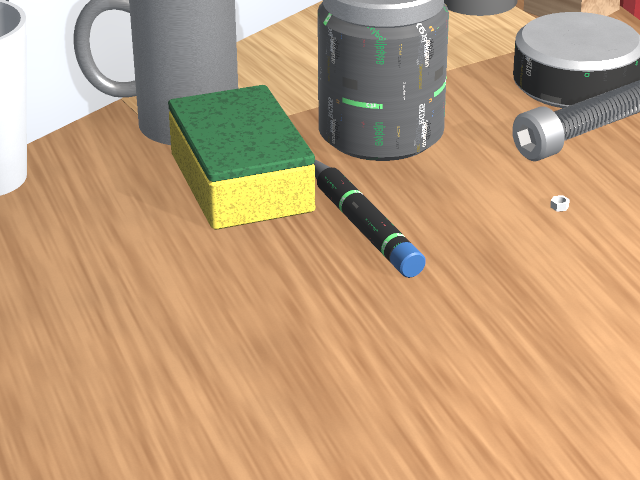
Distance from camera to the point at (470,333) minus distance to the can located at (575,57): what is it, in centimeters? about -19.5 cm
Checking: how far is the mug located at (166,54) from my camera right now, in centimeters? about 95.1 cm
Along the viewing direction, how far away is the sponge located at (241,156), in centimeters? about 89.5 cm
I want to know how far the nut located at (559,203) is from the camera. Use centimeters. about 91.3 cm
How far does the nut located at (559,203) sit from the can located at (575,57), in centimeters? about 13.8 cm
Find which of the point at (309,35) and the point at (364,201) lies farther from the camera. the point at (309,35)
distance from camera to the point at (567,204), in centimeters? about 91.5 cm
